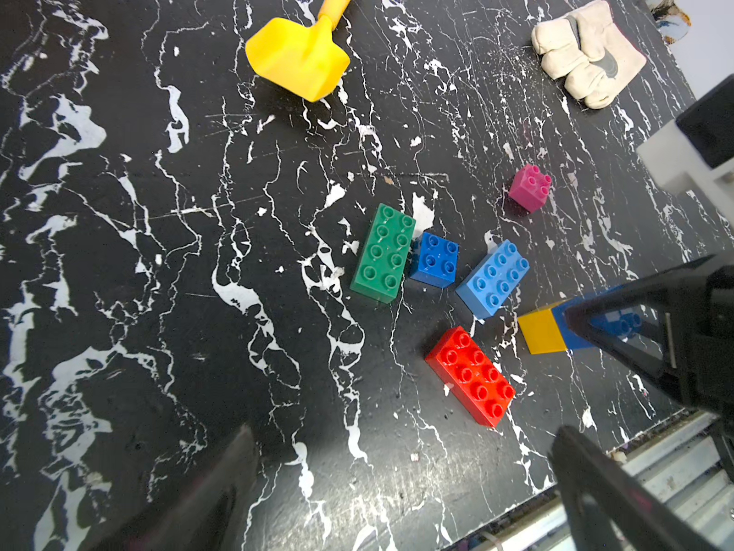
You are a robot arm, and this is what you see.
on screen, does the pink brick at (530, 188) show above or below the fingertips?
Above
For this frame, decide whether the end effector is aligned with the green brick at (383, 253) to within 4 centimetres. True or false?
True
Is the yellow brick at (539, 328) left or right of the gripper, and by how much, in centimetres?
11.2 centimetres to the right
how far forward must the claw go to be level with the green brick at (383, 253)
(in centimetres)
Around 14.1 centimetres
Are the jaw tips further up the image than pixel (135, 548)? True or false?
True
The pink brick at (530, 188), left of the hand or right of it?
Right
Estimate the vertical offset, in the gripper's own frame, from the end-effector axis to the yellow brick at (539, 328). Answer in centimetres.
6.8 centimetres down
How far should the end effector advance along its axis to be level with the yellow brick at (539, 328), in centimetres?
Around 14.5 centimetres
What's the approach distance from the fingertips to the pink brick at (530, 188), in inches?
Around 9.3 inches
